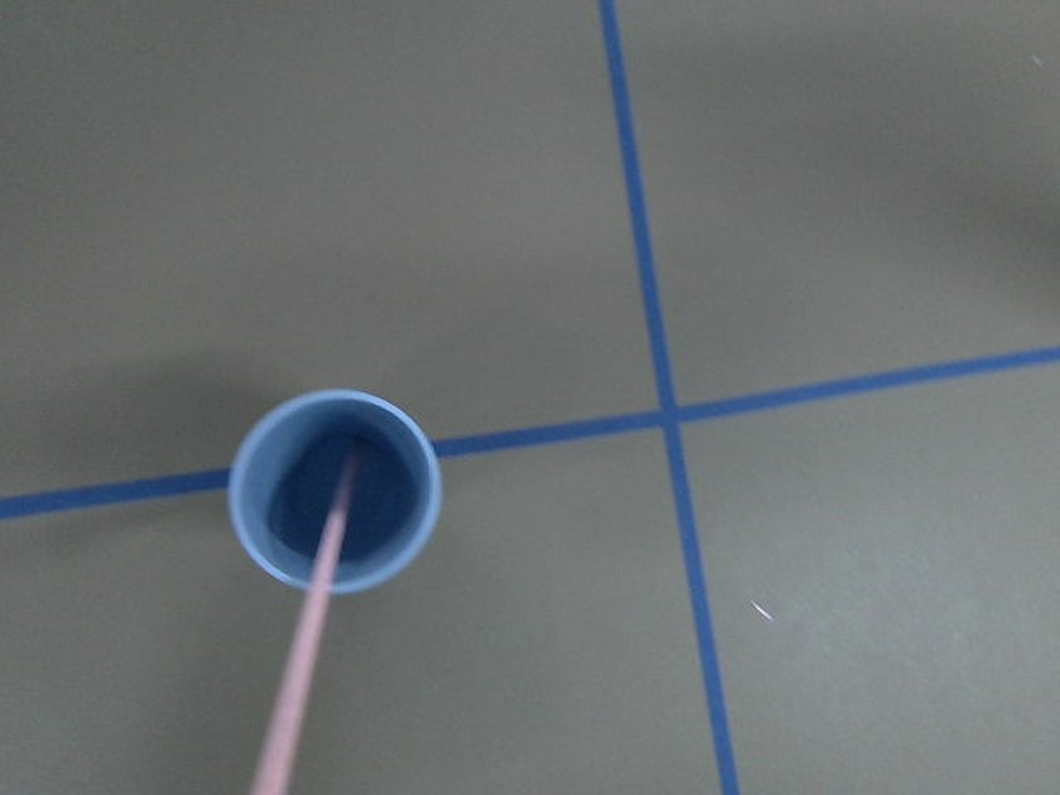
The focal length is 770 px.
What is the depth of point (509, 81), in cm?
44.1
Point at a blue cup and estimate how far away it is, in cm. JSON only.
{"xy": [274, 454], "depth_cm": 33.3}
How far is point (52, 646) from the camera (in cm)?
36.4
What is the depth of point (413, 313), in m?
0.416
